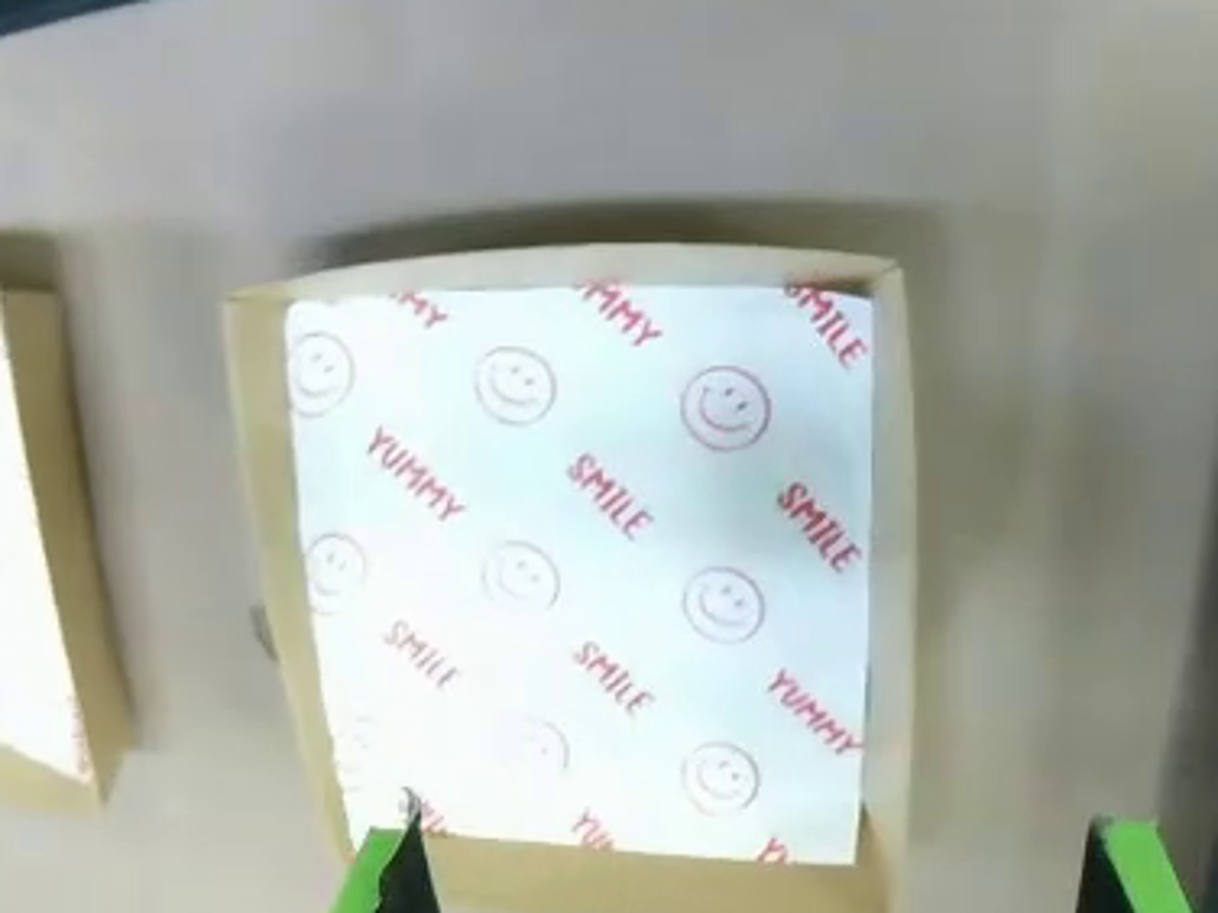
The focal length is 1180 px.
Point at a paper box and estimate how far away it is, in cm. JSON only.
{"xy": [584, 516], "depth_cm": 25.0}
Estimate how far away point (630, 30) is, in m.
0.212
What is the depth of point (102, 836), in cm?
31.7
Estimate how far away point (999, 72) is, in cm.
20.4
